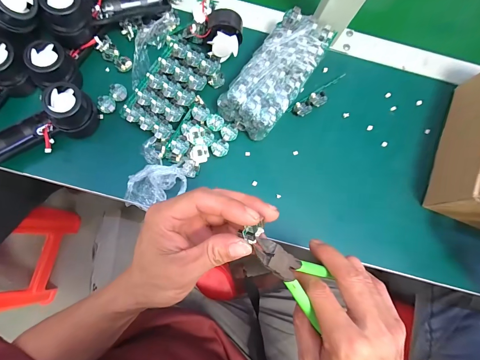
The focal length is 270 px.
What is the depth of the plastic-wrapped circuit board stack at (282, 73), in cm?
36.6
